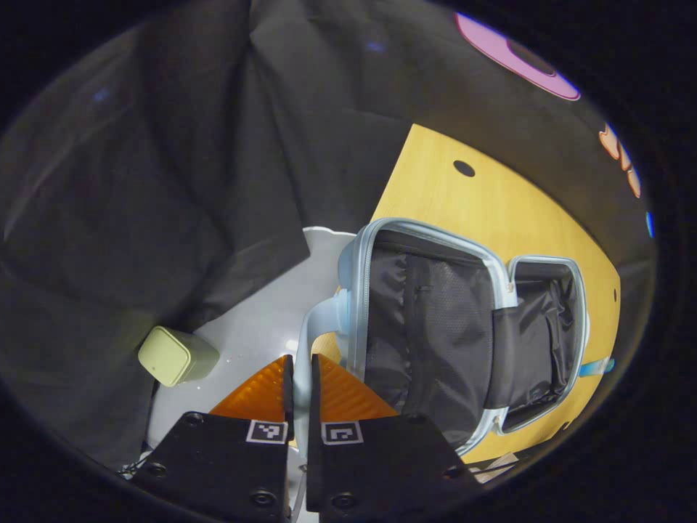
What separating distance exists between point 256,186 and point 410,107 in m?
0.511

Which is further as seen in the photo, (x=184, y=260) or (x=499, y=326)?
(x=184, y=260)

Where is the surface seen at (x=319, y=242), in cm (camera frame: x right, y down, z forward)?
(-13.4, -10.3, 108.4)

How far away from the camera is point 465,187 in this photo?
416 millimetres

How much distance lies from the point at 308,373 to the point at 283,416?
0.042 metres

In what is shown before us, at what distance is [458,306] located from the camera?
9.03 inches

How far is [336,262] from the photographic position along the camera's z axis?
1054 millimetres

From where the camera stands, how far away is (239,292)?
2.768 ft

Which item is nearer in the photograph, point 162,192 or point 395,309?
point 395,309

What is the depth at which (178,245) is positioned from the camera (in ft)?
1.461

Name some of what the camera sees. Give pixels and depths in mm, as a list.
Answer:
- wooden table (481,196): 412 mm
- pale green box (176,354): 512 mm
- pale blue suitcase (467,327): 222 mm

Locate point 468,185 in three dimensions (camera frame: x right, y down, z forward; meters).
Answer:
(0.259, -0.177, 0.419)

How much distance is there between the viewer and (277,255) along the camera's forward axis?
897 mm

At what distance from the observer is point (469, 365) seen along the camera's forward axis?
201 mm

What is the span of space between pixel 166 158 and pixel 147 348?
25.72 inches

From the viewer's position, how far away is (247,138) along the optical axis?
0.489 m

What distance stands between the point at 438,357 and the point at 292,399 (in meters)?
0.168

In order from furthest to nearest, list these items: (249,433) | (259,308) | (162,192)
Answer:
(259,308) → (162,192) → (249,433)
